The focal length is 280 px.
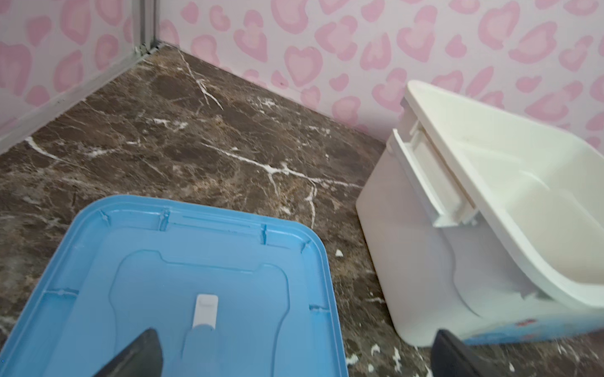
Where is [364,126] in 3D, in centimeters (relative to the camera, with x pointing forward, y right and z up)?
(59.7, 13.0, 12.3)

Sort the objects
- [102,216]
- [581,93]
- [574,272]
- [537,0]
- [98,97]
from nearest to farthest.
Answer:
[102,216]
[98,97]
[574,272]
[537,0]
[581,93]

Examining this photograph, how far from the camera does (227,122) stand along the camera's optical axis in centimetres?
43.2

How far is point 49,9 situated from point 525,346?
0.72 m

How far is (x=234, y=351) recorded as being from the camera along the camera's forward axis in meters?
0.24

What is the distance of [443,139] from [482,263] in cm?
9.5

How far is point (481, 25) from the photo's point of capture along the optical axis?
463 millimetres

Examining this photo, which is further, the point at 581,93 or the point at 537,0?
the point at 581,93

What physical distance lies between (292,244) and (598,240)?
400 millimetres

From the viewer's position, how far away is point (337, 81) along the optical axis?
1.796 feet

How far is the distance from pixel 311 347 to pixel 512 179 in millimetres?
396

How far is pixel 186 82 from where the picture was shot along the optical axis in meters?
0.46

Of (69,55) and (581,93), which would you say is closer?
(69,55)

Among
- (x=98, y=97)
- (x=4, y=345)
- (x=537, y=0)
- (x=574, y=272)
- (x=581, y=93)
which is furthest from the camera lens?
(x=581, y=93)

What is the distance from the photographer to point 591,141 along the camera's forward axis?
21.84 inches

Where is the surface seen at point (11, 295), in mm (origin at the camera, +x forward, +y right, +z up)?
(207, -220, -76)

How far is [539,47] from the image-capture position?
472 mm

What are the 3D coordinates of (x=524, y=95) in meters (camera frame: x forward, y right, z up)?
(0.520, 0.401, 0.158)

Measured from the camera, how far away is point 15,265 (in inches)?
8.64

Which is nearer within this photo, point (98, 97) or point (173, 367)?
point (173, 367)

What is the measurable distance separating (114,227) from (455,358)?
0.939ft

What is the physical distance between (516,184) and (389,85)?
0.26 metres

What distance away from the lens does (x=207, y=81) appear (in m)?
0.48
